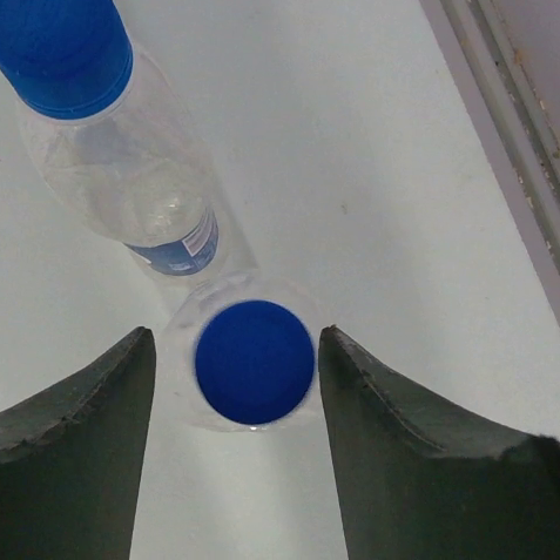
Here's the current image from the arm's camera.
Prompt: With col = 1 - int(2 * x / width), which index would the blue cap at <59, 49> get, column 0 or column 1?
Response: column 1

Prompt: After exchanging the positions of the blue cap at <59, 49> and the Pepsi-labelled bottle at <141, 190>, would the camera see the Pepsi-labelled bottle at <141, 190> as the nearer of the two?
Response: yes

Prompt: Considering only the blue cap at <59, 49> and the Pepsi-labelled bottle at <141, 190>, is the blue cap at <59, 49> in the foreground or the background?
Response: the foreground

